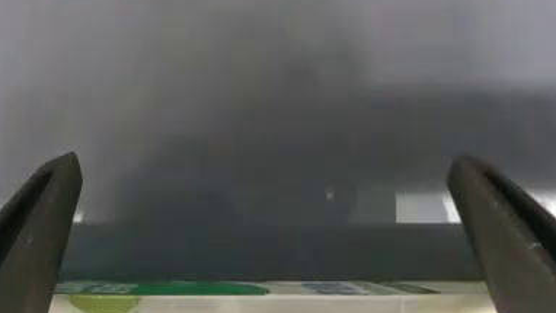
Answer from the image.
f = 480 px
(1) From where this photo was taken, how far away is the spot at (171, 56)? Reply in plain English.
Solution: The spot at (171, 56) sits about 6.5 in away.
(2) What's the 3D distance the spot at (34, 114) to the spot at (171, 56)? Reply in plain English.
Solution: That's roughly 2.0 in.
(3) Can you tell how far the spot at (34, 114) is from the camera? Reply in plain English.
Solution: 6.1 in, roughly.
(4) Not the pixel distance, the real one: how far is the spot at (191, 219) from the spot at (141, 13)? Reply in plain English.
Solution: Roughly 2.9 in in a straight line.
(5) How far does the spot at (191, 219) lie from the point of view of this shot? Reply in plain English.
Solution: Maybe 6.1 in.
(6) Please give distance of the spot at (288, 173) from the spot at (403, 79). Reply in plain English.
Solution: Roughly 2.0 in in a straight line.
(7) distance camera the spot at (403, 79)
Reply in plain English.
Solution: Looks like 6.7 in.
